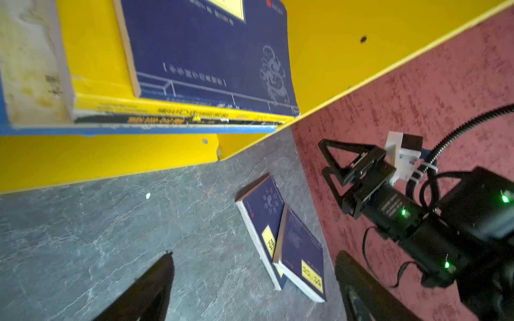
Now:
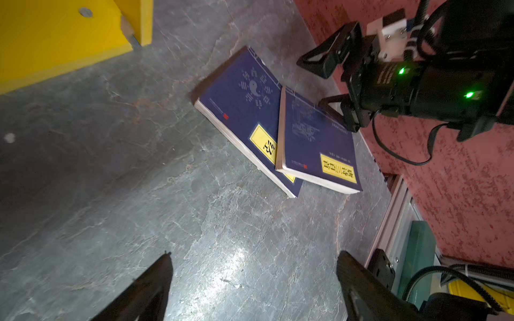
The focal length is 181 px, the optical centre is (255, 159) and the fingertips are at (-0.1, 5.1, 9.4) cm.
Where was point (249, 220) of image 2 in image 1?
[247, 298]
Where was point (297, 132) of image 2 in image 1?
[290, 238]
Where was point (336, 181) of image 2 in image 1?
[310, 286]
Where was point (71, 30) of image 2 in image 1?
[196, 148]
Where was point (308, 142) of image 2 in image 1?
[295, 248]
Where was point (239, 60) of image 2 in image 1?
[265, 181]
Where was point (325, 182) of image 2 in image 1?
[302, 285]
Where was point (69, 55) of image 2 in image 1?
[190, 160]
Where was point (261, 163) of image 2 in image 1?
[264, 254]
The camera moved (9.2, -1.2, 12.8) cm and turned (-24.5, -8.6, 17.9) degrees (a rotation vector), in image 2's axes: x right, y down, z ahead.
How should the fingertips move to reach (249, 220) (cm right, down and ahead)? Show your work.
Match in image 1: (247, 298)
Lens distortion: small
Without the rotation = (247, 298) rotated by (24.5, 8.6, -17.9) degrees = (298, 196)
Parallax in x = 298 - 249 = 49 px
Pixels from centre = 298 - 255 = 43 px
Depth = (focal length · move right - pixels from centre · move ahead) / parallax = (181 · 9.2 - 43 · 12.8) / 49 = (1665.2 - 550.4) / 49 = 1114.8 / 49 = 22.8 cm
Right of the camera ≈ -0.7 cm
Down from the camera ≈ 7.2 cm
Offset = (right, down, depth) - fingertips = (-0.7, 7.2, 22.8) - (-0.1, 5.1, 9.4) = (-0.6, 2.1, 13.4) cm
Between the fingers? no
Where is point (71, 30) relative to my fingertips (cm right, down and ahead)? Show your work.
Match in image 1: (196, 148)
Lens distortion: small
Without the rotation = (196, 148) rotated by (24.5, 8.6, -17.9) degrees = (207, 83)
Parallax in x = 207 - 71 = 136 px
Pixels from centre = 207 - 255 = -48 px
Depth = (focal length · move right - pixels from centre · move ahead) / parallax = (181 · 9.2 - (-48) · 12.8) / 136 = (1665.2 - (-614.4)) / 136 = 2279.6 / 136 = 16.8 cm
Right of the camera ≈ -17.1 cm
Down from the camera ≈ -11.3 cm
Offset = (right, down, depth) - fingertips = (-17.1, -11.3, 16.8) - (-0.1, 5.1, 9.4) = (-17.0, -16.4, 7.4) cm
Between the fingers? no
